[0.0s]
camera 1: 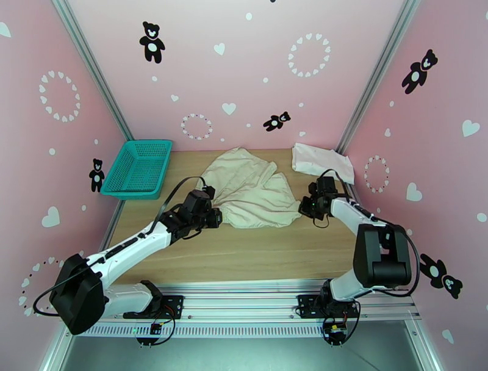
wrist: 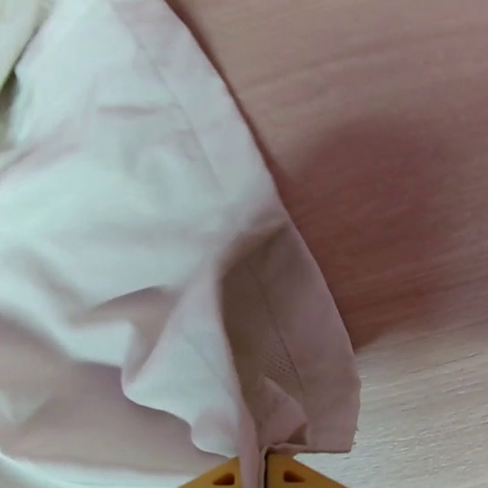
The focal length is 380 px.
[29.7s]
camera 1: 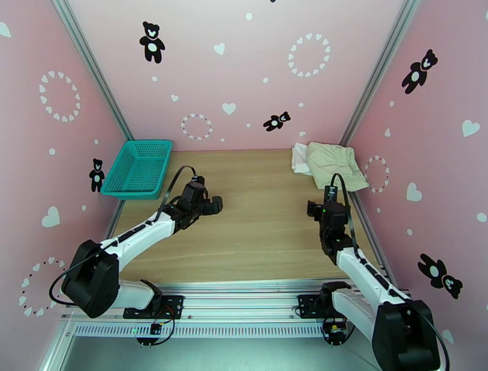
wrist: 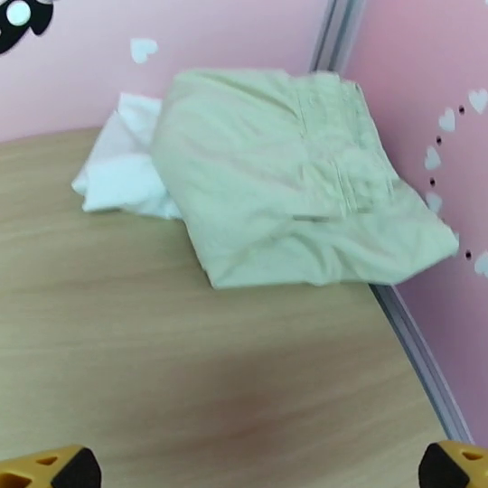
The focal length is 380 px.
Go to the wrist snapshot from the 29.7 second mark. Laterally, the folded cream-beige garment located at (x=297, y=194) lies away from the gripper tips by 1.1 inches to the right.
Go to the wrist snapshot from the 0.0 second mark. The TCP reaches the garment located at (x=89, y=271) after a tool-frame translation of 3.1 inches to the left, 0.6 inches up and 3.5 inches forward.
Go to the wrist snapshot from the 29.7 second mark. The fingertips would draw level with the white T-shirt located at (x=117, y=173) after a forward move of 10.6 inches.
